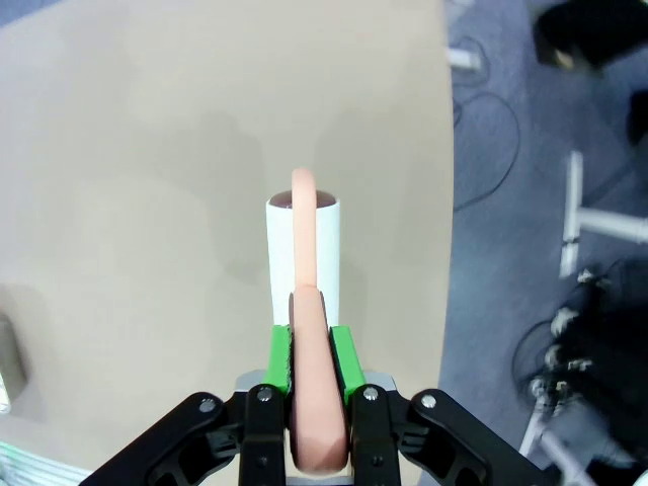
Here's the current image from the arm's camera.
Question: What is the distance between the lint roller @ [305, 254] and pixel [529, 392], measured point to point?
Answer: Estimated: 153 centimetres.

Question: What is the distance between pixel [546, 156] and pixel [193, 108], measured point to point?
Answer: Estimated: 124 centimetres.

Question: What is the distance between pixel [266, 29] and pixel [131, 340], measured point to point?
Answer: Estimated: 34 centimetres.

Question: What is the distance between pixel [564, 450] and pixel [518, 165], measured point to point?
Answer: Estimated: 120 centimetres.

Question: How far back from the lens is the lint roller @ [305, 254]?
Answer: Roughly 18 centimetres from the viewpoint.

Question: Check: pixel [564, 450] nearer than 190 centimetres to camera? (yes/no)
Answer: yes

